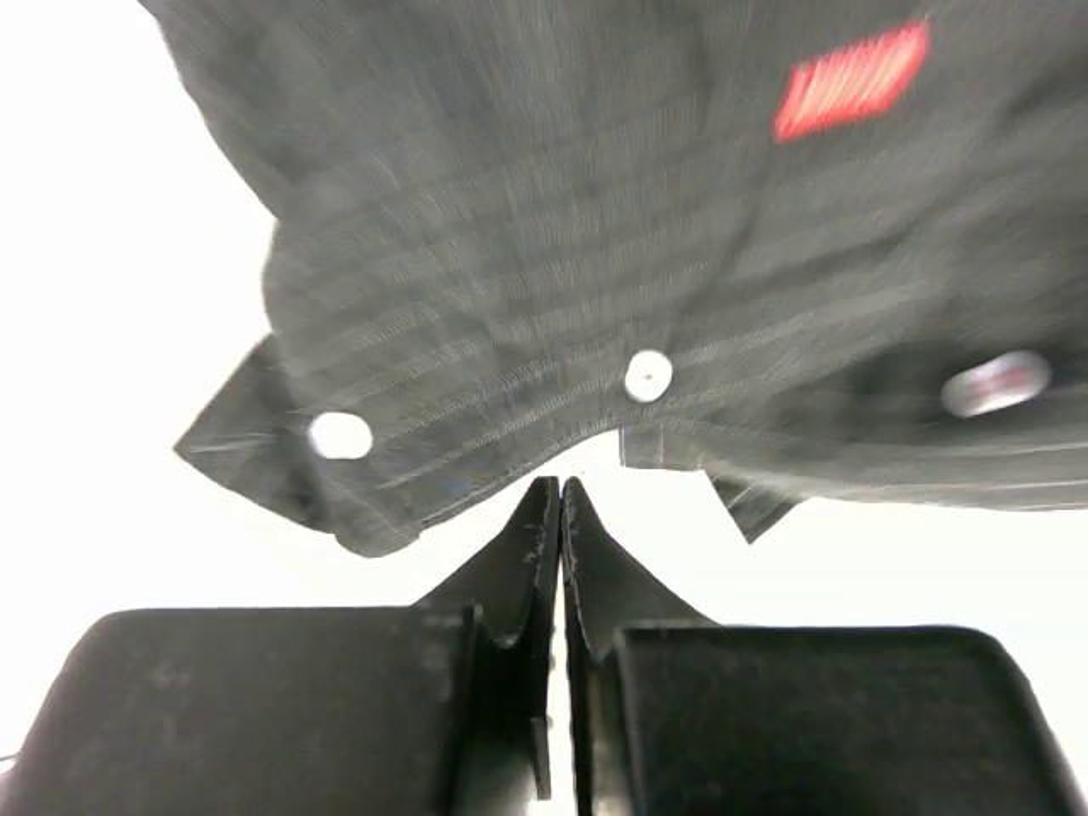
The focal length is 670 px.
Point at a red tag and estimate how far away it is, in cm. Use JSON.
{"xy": [850, 80], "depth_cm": 16.2}
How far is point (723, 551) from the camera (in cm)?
26.1
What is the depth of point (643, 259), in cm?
17.7
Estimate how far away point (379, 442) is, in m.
0.182
